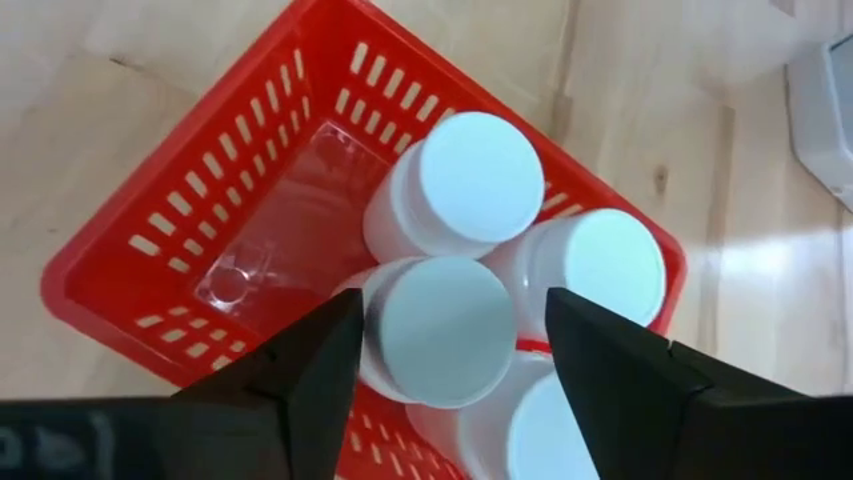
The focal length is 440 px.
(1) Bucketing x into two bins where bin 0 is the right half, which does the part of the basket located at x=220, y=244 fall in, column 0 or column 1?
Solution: column 1
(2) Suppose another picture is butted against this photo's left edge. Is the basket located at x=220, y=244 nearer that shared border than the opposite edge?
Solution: yes
